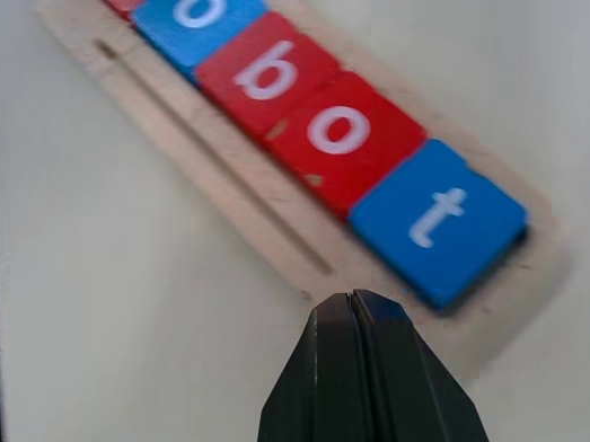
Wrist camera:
[request] In a mirror-image copy of this photo, is the blue block at <437, 219> to the left or right of the red block at <271, 67>?
a) left b) right
[reply] a
[request] With the camera looking straight north, which compass direction, west or east, leads from the red block at <271, 67> toward the blue block at <437, 219>?
a) west b) east
[reply] b
